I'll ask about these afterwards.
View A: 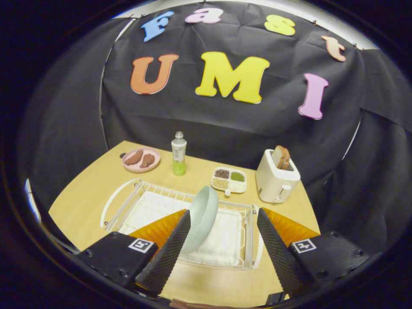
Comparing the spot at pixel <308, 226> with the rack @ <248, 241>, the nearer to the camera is the rack @ <248, 241>.
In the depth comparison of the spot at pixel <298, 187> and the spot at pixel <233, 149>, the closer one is the spot at pixel <298, 187>.
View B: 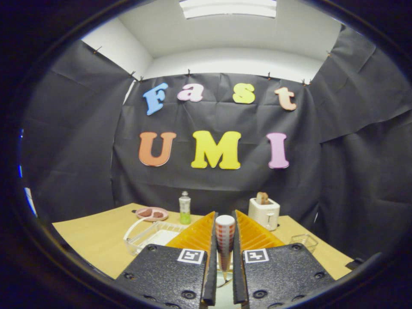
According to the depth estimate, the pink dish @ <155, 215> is sixty-eight centimetres from the camera.
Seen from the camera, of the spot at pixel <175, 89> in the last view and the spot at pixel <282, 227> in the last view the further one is the spot at pixel <175, 89> in the last view.
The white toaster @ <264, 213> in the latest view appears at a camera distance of fifty-four centimetres.
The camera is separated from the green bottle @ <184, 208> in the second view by sixty-seven centimetres.
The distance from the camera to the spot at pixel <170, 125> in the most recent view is one hundred five centimetres.
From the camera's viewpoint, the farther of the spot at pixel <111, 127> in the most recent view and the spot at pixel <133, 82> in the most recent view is the spot at pixel <133, 82> in the most recent view.
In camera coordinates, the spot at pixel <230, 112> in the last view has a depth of one hundred five centimetres.
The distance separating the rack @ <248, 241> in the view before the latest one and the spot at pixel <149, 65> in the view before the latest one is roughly one hundred two centimetres.
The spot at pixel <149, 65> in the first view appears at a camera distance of fifty-nine centimetres.
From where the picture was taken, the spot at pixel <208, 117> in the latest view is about one hundred five centimetres away.
